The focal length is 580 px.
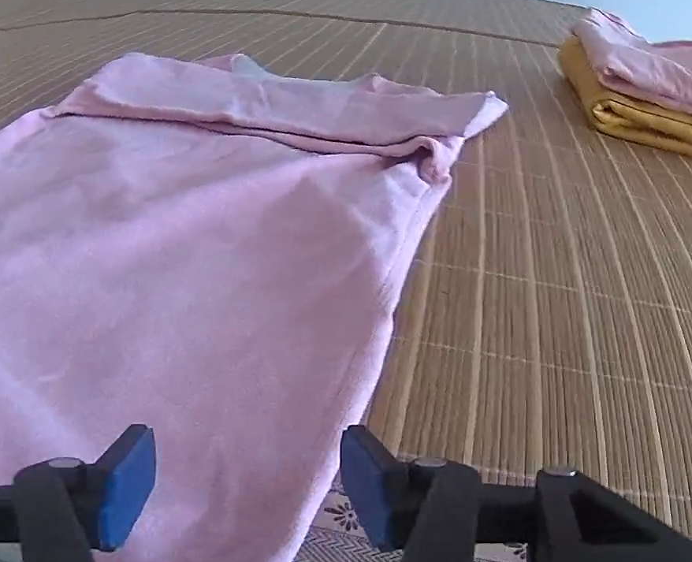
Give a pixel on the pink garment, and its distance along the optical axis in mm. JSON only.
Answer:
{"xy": [132, 272], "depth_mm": 277}

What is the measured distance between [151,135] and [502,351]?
0.994 feet

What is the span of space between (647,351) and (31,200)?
36.4 cm

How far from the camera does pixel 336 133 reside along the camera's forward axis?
40.8 centimetres

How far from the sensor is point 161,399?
0.708 feet

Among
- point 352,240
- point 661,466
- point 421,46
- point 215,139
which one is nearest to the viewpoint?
point 661,466

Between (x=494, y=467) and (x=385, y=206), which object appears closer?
(x=494, y=467)

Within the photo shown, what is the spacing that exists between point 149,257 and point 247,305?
0.066 metres

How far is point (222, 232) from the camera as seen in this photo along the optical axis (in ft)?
1.012

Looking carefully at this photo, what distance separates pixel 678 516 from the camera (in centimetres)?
18.6

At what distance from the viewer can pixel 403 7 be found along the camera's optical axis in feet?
3.507

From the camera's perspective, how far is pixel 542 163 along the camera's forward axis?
419mm

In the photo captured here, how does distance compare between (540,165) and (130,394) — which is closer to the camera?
(130,394)

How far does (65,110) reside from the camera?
44.9cm

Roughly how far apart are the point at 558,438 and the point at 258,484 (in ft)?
0.385

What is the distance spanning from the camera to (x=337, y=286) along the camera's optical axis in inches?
10.75

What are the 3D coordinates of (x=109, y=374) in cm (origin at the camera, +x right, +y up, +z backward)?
(-9.5, -3.8, -22.4)

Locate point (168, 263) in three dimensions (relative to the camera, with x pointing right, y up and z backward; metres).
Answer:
(-0.088, 0.009, -0.285)
